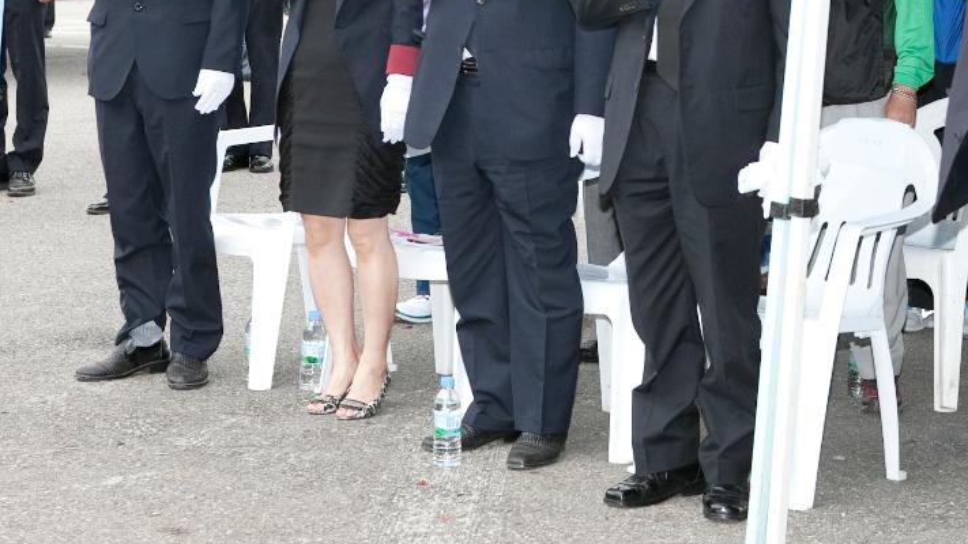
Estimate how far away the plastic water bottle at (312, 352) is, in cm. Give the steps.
Opposite edges: (312, 308), (312, 396)
Real span: about 29.1 cm
Span in pixels = 396 - 308 = 88 px
Focal length: about 1780 px
Distance = focal length * real span / span in pixels = 1780 * 29.1 / 88 = 588.6 cm
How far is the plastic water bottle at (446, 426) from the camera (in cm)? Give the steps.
Opposite edges: (448, 374), (444, 466)
Real span: about 26.6 cm
Span in pixels = sqrt((448 - 444)^2 + (466 - 374)^2) = 92 px
Distance = focal length * real span / span in pixels = 1780 * 26.6 / 92 = 514.7 cm
